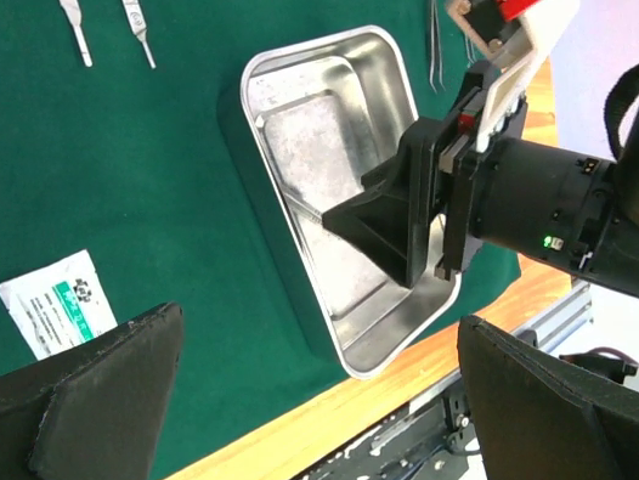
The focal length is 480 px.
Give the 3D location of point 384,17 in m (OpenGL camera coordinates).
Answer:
(0.058, 0.198, -0.431)

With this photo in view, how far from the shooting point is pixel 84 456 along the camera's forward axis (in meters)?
0.088

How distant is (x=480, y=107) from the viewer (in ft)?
0.736

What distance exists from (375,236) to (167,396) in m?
0.179

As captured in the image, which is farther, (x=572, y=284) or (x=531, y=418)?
(x=572, y=284)

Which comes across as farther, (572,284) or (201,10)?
(572,284)

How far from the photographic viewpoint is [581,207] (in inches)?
8.43

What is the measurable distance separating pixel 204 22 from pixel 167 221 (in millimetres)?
135

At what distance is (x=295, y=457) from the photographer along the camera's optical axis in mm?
361

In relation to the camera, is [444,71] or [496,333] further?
[444,71]

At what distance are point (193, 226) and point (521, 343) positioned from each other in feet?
0.783

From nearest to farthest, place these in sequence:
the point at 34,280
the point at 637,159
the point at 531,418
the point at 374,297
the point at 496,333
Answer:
the point at 531,418, the point at 496,333, the point at 637,159, the point at 34,280, the point at 374,297

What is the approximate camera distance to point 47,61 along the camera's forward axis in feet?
0.840

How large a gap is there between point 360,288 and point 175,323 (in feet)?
0.909

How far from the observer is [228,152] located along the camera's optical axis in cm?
32.6

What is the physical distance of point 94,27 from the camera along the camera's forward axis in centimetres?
27.2

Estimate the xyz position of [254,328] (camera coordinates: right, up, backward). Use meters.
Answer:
(-0.046, -0.063, -0.336)

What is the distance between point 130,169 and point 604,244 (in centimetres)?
25.5

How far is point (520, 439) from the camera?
9.9 centimetres

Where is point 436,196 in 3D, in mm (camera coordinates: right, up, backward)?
(58, 21, -237)

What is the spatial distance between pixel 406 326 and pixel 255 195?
17.4 centimetres

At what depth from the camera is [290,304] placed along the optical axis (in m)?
0.358

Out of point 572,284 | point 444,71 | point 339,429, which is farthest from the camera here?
point 572,284
